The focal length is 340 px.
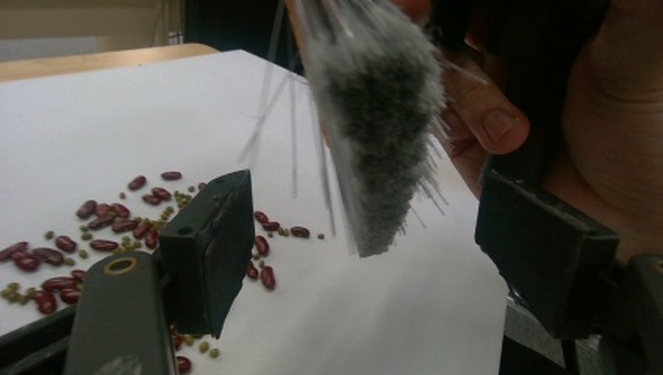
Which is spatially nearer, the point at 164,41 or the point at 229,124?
the point at 229,124

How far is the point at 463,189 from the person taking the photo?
0.380 meters

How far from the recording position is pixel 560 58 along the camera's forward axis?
11.5cm

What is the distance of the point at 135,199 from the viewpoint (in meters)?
0.252

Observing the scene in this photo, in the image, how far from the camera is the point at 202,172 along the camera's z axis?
11.63 inches

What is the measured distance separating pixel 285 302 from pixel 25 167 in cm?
22.0

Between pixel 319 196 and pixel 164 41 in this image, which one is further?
pixel 164 41

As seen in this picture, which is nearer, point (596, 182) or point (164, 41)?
point (596, 182)

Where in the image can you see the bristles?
(376, 117)

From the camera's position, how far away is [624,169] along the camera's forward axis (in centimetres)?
11.5

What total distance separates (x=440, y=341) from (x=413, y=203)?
0.145m

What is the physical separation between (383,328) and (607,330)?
15.8 centimetres

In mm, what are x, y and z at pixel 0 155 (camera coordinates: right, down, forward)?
(-251, -24, 256)

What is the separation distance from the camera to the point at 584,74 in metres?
0.109

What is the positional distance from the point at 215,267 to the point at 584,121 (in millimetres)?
126

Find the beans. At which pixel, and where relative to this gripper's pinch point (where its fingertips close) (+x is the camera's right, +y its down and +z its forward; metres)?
[100,227], offset (-0.163, 0.024, 0.112)

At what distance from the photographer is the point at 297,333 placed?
0.642 ft

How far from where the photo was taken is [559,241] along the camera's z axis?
72mm

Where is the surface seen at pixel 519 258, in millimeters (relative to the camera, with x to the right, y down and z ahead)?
(46, 17, 82)
